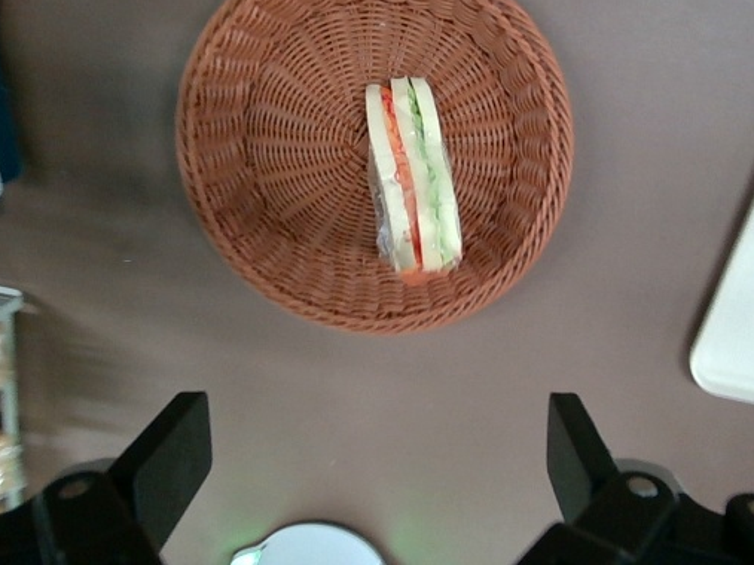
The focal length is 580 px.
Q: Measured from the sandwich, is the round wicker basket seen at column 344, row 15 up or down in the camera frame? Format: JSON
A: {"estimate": "up"}
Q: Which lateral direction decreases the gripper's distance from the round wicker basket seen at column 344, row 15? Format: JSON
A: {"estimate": "left"}
